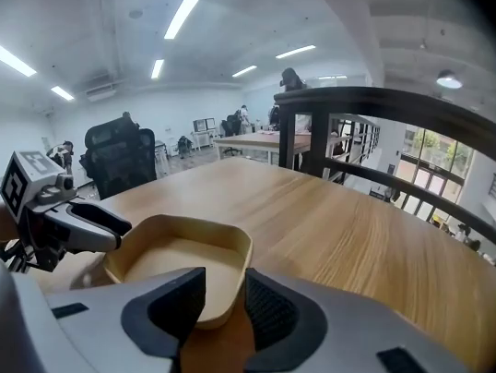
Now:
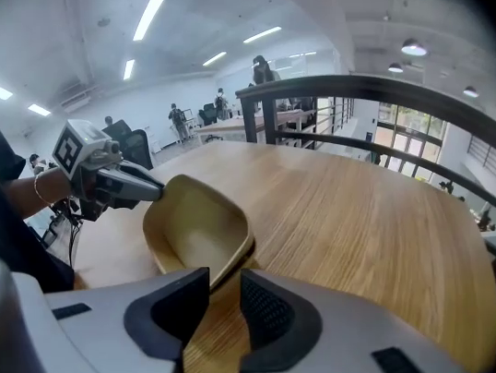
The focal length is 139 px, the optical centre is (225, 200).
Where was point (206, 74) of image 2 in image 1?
[235, 86]
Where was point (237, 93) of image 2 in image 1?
[275, 97]
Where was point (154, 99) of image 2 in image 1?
[180, 102]
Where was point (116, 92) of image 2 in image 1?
[143, 90]
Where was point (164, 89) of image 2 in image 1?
[191, 94]
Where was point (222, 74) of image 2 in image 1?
[250, 88]
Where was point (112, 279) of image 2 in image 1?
out of view
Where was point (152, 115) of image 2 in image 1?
[176, 118]
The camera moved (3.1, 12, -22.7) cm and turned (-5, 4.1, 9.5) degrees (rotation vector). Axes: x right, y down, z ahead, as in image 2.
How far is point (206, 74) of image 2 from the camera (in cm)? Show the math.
Same point in image 1: (235, 86)
Lens distortion: too large to triangulate
Estimated depth ≈ 504.5 cm
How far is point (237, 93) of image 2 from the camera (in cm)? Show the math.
Same point in image 1: (275, 97)
Lens distortion: too large to triangulate
Estimated depth ≈ 64.7 cm
